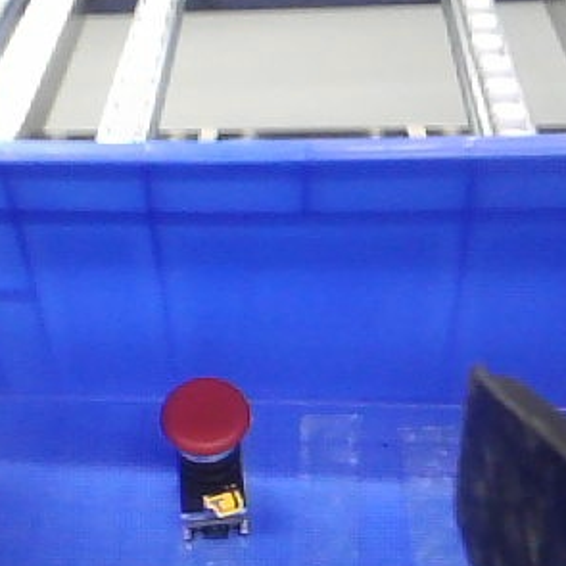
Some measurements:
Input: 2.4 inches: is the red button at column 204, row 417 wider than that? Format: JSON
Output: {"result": false}
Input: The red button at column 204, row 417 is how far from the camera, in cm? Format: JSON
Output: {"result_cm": 39.6}
